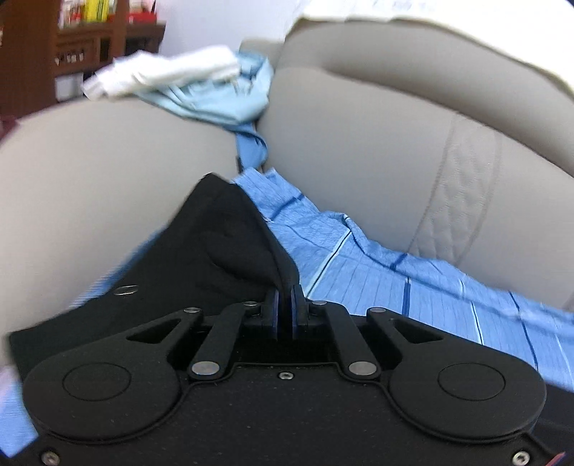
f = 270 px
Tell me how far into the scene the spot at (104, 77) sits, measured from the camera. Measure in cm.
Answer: The camera is 30.9 centimeters from the spot at (104, 77).
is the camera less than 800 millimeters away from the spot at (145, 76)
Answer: yes
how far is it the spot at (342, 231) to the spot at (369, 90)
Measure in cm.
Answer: Approximately 22.5 centimeters.
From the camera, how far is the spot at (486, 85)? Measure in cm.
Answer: Estimated at 27.8 centimeters.
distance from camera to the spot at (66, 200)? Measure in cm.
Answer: Depth: 20.3 centimeters.
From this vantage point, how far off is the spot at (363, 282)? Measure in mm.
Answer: The depth is 291 millimeters.
